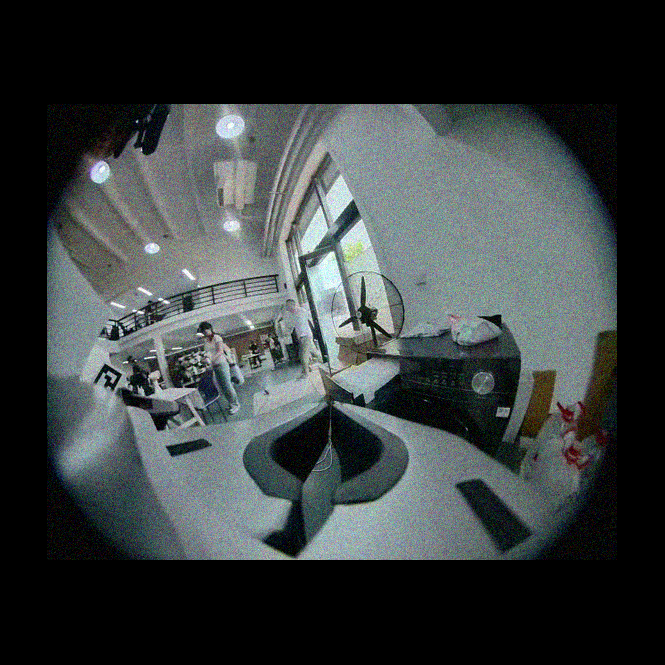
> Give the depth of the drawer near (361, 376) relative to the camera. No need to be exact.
0.5 metres, roughly.
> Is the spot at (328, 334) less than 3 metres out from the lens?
yes
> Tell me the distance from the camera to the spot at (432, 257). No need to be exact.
Its depth is about 0.8 metres.
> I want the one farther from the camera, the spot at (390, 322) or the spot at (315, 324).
The spot at (315, 324) is more distant.
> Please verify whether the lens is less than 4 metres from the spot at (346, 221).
yes
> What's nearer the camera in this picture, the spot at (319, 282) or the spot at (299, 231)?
The nearer one is the spot at (319, 282).
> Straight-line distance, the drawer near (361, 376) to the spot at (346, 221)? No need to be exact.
Somewhere around 2.4 metres.
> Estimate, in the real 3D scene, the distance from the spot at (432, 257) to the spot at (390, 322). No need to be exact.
Roughly 0.6 metres in a straight line.
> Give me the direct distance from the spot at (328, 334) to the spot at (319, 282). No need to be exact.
About 1.0 metres, straight-line.
